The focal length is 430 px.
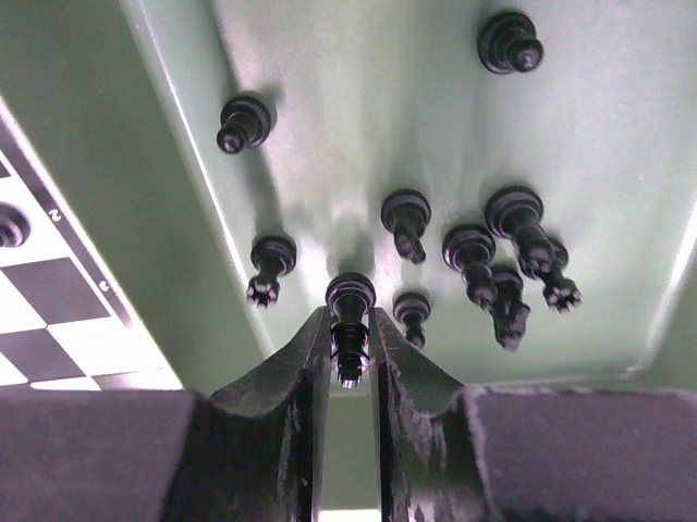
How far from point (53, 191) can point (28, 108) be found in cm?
1.7

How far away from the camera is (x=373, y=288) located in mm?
163

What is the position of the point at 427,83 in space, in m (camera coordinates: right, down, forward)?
(0.023, -0.055, 0.128)

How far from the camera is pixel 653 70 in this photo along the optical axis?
124 mm

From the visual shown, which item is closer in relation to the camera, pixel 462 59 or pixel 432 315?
pixel 462 59

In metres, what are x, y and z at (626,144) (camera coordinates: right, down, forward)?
(0.089, -0.039, 0.137)

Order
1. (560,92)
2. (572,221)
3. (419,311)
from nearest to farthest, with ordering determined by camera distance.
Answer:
(560,92) < (572,221) < (419,311)

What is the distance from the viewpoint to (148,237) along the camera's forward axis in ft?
0.39

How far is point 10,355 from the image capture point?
18.8cm

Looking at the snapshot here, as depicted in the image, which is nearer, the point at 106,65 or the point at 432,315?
the point at 106,65

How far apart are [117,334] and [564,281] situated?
17.6 centimetres

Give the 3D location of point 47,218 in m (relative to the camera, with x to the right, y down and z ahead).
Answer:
(-0.105, -0.016, 0.145)

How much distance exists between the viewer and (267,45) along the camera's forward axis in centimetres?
12.4

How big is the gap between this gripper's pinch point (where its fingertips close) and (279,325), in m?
0.05

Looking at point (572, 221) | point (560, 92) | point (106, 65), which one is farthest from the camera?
point (572, 221)

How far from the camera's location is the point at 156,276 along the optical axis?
12.0cm

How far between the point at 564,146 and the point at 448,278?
0.210 feet

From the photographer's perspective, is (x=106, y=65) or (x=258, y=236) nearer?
(x=106, y=65)

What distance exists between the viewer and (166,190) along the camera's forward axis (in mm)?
130

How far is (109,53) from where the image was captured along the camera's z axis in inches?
4.28

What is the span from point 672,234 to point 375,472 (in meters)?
0.15

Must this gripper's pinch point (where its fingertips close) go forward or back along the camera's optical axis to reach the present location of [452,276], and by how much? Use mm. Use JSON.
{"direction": "forward", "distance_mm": 22}

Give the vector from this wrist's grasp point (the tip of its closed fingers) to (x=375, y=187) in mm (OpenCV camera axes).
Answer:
(10, -47, 1)

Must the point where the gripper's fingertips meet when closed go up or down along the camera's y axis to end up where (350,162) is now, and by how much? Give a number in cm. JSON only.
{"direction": "up", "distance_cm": 5.4}

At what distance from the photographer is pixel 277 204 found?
0.509ft

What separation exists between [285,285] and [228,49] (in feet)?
0.29

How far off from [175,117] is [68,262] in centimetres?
7.0
